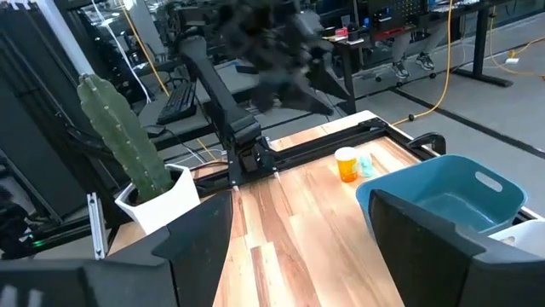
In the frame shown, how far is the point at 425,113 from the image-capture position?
8.331 feet

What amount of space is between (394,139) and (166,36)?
593 mm

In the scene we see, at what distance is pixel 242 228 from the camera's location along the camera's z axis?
1.868ft

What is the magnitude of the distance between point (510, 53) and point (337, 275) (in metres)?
4.088

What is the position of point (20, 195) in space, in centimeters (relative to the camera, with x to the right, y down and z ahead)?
(-224.9, 36.8, 238.7)

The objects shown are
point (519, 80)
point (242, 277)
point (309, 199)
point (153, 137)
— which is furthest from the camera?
point (519, 80)

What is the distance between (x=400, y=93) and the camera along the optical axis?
3071 millimetres

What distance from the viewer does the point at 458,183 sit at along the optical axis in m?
0.475

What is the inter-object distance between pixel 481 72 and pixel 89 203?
362.2 cm

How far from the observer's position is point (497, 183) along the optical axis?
0.410 meters

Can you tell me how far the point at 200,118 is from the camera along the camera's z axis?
105.5 centimetres

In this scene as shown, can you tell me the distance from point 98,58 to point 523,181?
13.067 feet

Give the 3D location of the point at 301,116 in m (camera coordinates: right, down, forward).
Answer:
(0.273, -0.423, 3.150)

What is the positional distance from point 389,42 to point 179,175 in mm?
3048

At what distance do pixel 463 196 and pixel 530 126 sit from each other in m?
2.166

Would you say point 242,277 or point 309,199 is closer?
point 242,277

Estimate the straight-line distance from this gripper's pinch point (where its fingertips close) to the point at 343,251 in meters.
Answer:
0.390

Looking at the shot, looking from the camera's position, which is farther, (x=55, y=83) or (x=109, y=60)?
(x=109, y=60)

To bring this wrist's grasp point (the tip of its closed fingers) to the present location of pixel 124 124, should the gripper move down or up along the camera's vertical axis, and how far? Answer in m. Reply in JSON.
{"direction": "up", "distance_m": 0.069}

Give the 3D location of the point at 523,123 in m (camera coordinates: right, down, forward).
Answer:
(1.844, -0.227, 2.053)

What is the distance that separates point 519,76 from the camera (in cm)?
271.1

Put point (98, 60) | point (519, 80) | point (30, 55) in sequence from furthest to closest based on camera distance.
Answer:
point (98, 60)
point (519, 80)
point (30, 55)

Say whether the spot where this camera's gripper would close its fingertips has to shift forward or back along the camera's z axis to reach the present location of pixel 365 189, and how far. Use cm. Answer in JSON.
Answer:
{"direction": "forward", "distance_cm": 35.5}

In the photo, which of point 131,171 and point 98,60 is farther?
point 98,60

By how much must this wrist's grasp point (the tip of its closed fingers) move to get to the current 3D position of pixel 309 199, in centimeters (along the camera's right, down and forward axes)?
(5.7, 7.9, 48.3)

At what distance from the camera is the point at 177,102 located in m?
1.214

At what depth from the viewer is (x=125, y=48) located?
322.9 cm
